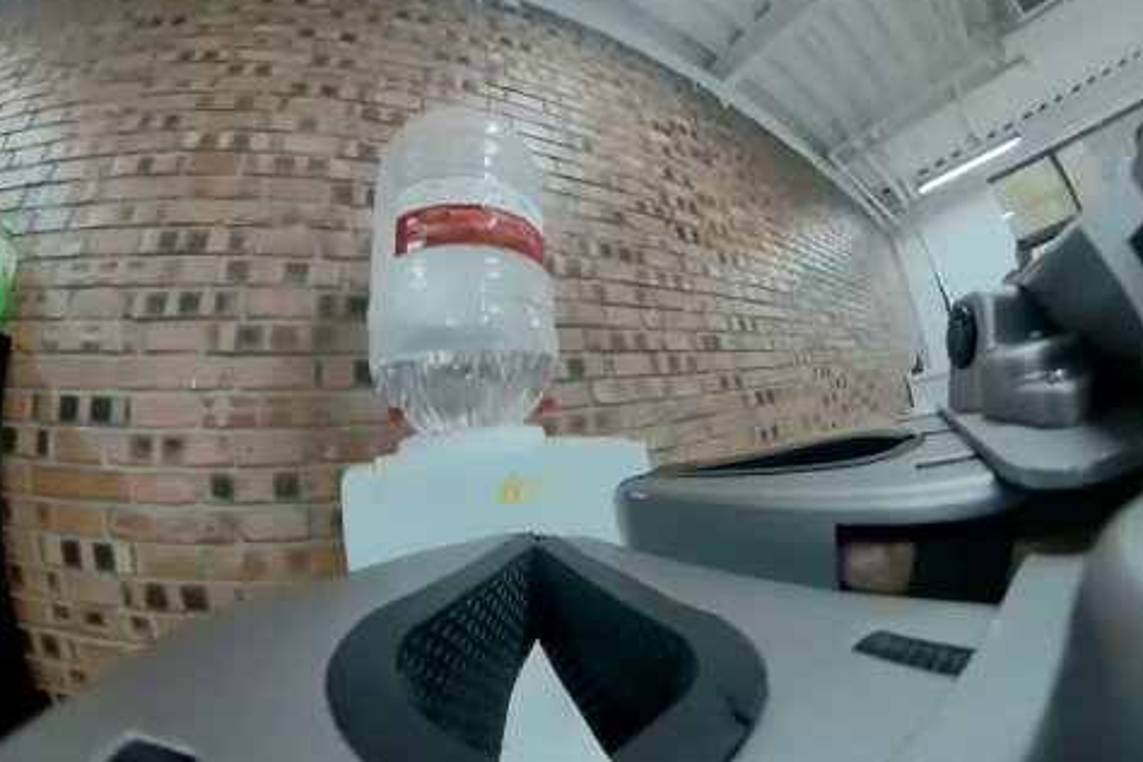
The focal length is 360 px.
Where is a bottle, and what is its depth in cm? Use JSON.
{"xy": [464, 343], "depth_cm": 36.9}
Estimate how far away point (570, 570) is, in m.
0.085
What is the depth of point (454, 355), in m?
0.368
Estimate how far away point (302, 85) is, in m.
0.652
